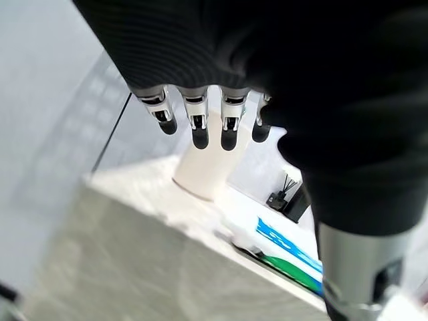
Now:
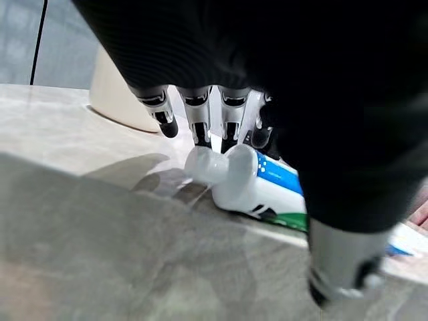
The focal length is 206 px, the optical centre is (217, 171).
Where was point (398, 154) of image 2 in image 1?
on the gripper
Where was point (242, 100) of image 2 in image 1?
on the gripper
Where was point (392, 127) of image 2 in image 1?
on the gripper
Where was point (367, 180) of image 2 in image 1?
on the gripper
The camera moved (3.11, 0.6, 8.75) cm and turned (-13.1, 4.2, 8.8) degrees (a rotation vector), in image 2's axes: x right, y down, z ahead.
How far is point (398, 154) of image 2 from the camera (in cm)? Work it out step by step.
In image 1: it moves with the camera, so can't triangulate
Depth ≈ 5.0 cm
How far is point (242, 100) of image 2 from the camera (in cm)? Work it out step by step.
In image 1: it moves with the camera, so can't triangulate
Depth ≈ 15.3 cm
